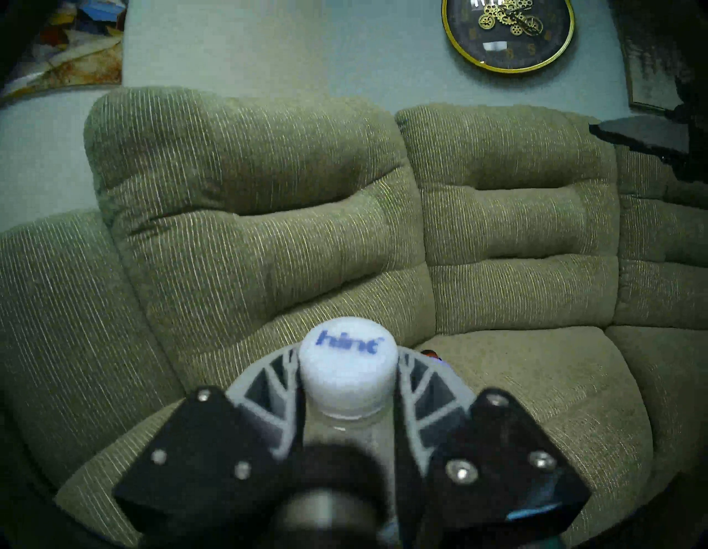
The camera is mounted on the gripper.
Does the bottle cap at 347,364 fall at a range of less than 5.6 centimetres from the camera? (yes/no)
Answer:
No
please estimate depth for point 181,431
Answer in cm.
Answer:
The depth of point 181,431 is 6.2 centimetres.
At what distance from the camera does point 510,199 appear, in cm?
Answer:
From the viewpoint of this photo, point 510,199 is 73.0 centimetres away.
